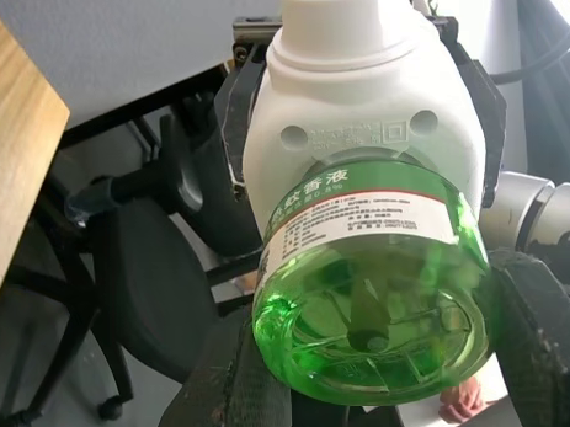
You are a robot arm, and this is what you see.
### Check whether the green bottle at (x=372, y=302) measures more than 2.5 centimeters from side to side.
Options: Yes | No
Yes

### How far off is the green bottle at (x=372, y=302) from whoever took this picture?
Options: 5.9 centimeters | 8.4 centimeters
8.4 centimeters

